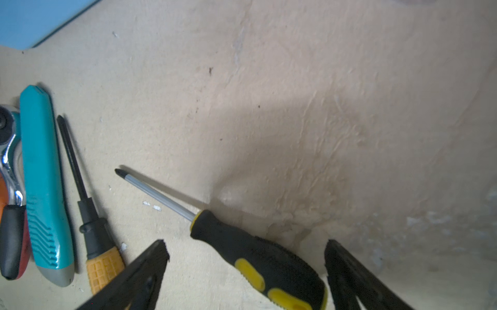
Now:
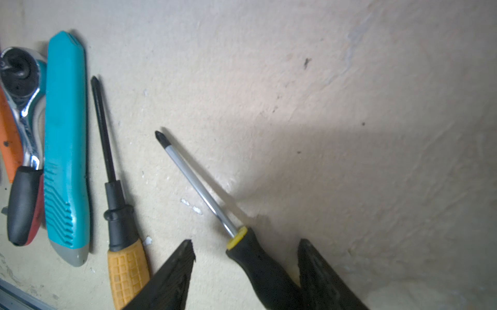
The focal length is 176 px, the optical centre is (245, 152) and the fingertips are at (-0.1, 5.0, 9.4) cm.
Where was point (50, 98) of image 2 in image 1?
[25, 140]
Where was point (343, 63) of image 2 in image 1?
[234, 66]
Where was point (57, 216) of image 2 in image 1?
[41, 241]
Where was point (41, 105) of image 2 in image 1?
[19, 149]
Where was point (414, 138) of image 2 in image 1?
[295, 109]
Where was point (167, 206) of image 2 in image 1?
[133, 211]
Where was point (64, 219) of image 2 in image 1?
[48, 243]
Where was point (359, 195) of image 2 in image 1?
[271, 162]
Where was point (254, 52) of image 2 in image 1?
[173, 71]
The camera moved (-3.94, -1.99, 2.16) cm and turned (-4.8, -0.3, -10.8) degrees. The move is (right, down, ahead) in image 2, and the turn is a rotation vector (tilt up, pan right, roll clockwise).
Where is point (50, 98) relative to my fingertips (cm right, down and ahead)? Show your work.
Match in image 1: (25, 140)
Lens distortion: small
With the camera's turn undone = (25, 140) rotated by (4.8, 0.3, 10.8) degrees = (31, 84)
Parallax in x = 31 − 50 = -19 px
Pixels from centre = 31 − 245 = -214 px
Depth = (focal length × move right − pixels from centre × move ahead) ÷ parallax = (176 × (-3.94) − (-214) × 2.16) ÷ (-19) = (-693.44 − (-462.24)) ÷ (-19) = -231.2 ÷ (-19) = 12.2 cm
Right of the camera ≈ -13.6 cm
Down from the camera ≈ -3.6 cm
Offset = (right, down, depth) − fingertips = (-13.6, -3.6, 12.2) − (-0.1, 5.0, 9.4) = (-13.5, -8.6, 2.8) cm
Is that point where the fingertips would close? no
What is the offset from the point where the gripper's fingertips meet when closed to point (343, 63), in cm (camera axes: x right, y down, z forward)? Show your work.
Match in image 1: (234, 66)
Lens distortion: small
With the camera's turn undone = (234, 66) rotated by (4.8, 0.3, 10.8) degrees = (253, 47)
Parallax in x = 253 − 343 = -90 px
Pixels from centre = 253 − 245 = 8 px
Depth = (focal length × move right − pixels from centre × move ahead) ÷ parallax = (176 × (-3.94) − 8 × 2.16) ÷ (-90) = (-693.44 − 17.28) ÷ (-90) = -710.72 ÷ (-90) = 7.9 cm
Right of the camera ≈ 4.4 cm
Down from the camera ≈ -3.8 cm
Offset = (right, down, depth) − fingertips = (4.4, -3.8, 7.9) − (-0.1, 5.0, 9.4) = (4.5, -8.8, -1.5) cm
Is that point where the fingertips would close? no
